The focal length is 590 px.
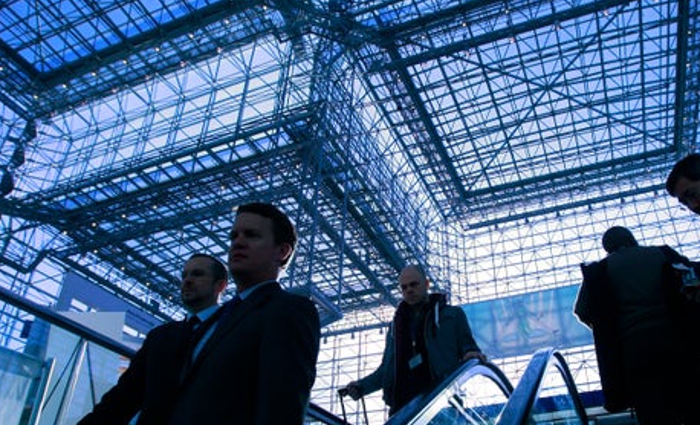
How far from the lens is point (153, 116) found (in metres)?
15.5

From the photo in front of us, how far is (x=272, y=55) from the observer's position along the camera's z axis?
48.3ft

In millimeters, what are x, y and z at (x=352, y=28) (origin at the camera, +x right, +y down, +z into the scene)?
(79, -3786, 12274)

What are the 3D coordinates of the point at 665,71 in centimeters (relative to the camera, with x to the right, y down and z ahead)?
(804, -360, 1435)

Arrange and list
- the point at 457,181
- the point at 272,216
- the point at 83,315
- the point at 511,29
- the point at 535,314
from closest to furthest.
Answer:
the point at 272,216 < the point at 83,315 < the point at 511,29 < the point at 535,314 < the point at 457,181

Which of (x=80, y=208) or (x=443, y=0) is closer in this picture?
(x=443, y=0)

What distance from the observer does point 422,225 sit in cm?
1870

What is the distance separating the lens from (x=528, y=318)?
1494cm

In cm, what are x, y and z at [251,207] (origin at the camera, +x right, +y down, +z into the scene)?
(-29, -1, 181)

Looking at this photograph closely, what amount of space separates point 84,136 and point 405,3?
929 centimetres

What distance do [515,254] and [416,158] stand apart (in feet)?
17.7

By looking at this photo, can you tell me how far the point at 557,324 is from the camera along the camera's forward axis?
14.4 metres

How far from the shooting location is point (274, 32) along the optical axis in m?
12.9

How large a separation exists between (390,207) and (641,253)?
47.6ft

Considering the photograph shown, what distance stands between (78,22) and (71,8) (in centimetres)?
37

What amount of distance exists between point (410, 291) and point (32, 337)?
6.50 ft

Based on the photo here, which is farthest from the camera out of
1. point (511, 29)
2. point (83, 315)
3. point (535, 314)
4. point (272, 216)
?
point (535, 314)

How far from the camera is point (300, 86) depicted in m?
12.8

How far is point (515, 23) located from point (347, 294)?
1121 centimetres

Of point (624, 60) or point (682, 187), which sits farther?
point (624, 60)

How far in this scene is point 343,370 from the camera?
70.7 feet

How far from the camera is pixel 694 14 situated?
40.6 ft

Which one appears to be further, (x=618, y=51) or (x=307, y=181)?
(x=618, y=51)
